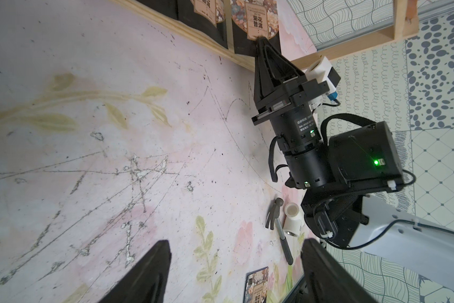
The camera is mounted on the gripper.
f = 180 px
How far is the dark tea bag @ (x=254, y=9) in front of your fingers, counting only the gripper's forward direction? -> ~0.245 metres
Which way must you shift to be aligned with the white fitting @ (x=294, y=222): left or right? -> Right
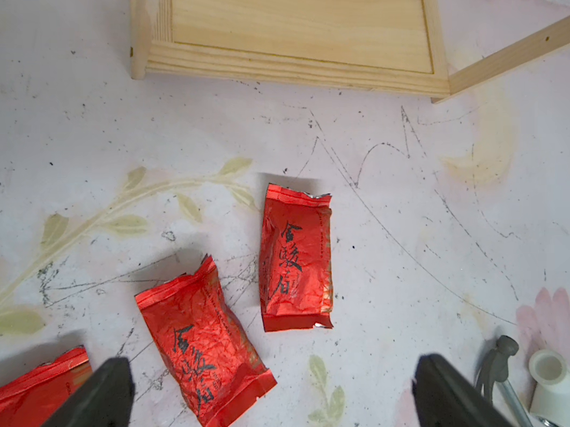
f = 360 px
How far is the small white fitting @ (x=564, y=398) in front of your fingers, counting only the gripper's forward direction? -> ~0.156 metres
Which way must you shift to be aligned with the red tea bag @ (x=14, y=410): left or right? -> Left
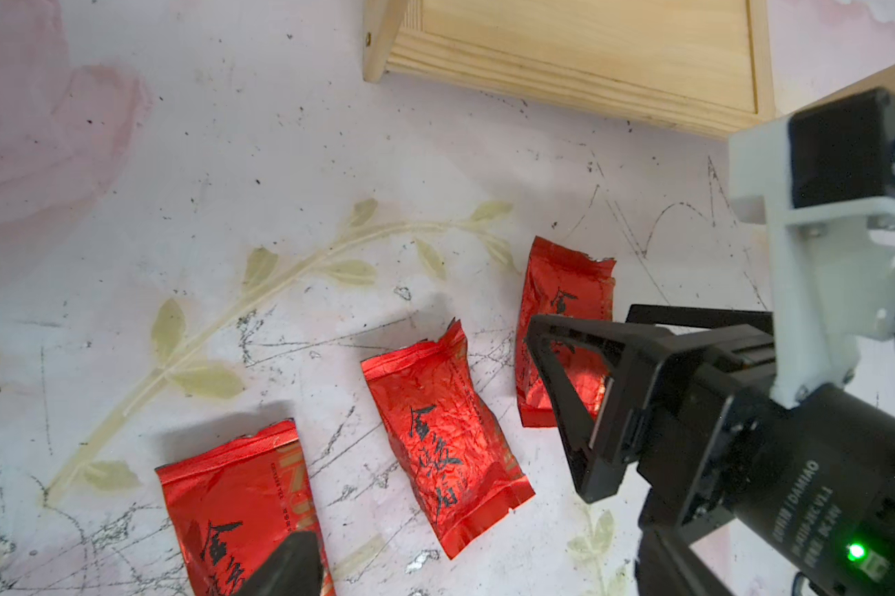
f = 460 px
How far is the red packet @ (x=444, y=431) in front of your fingers, counting only the gripper's forward direction? -> ~0.106 metres
Which way must you shift to be aligned with the red tea bag @ (x=568, y=282): left or right? -> Right
